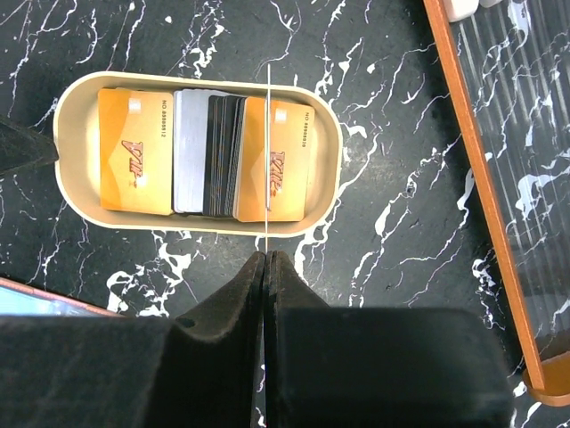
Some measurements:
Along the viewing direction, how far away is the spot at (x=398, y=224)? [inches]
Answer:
11.7 in
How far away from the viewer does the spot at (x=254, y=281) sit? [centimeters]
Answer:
10.7 cm
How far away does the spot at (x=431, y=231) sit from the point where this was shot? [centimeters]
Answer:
30.1 cm
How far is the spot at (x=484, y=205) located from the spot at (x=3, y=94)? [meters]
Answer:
0.374 m
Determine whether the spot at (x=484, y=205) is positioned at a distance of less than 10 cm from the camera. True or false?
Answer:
false
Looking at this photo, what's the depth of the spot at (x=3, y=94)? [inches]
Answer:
10.1 in
